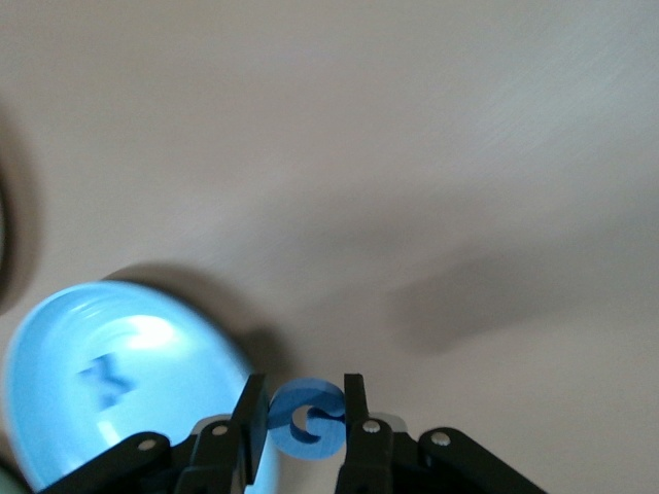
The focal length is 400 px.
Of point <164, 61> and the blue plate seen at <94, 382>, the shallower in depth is point <164, 61>.
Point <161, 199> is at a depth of 24.9 cm.
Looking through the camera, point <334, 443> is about 15.0 cm away.
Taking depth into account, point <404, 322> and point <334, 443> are 8.8 cm apart.
